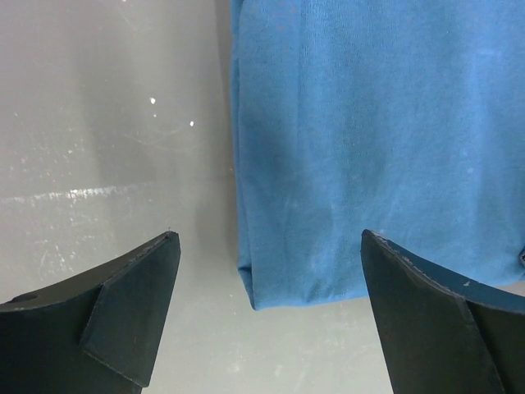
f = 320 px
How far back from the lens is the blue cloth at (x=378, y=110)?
~0.161 m
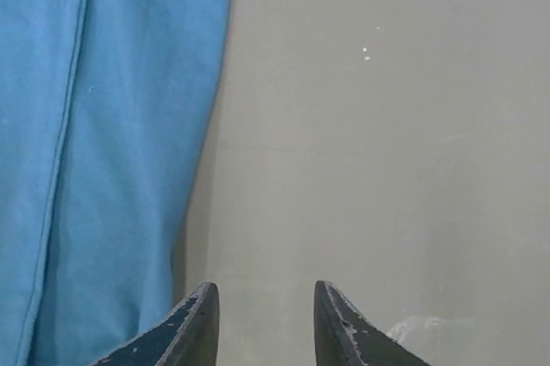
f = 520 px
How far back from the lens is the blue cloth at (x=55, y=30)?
~0.293 m
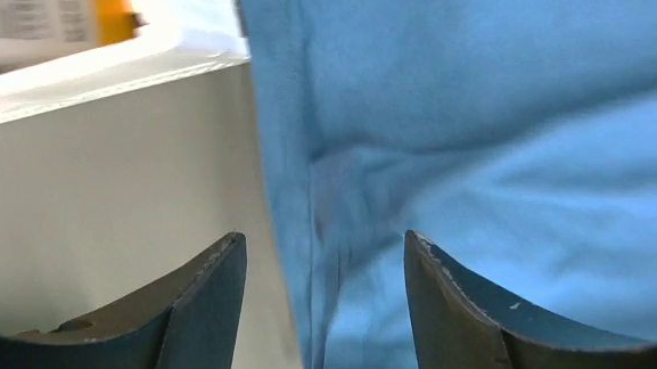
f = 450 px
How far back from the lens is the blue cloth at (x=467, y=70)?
~0.183 m
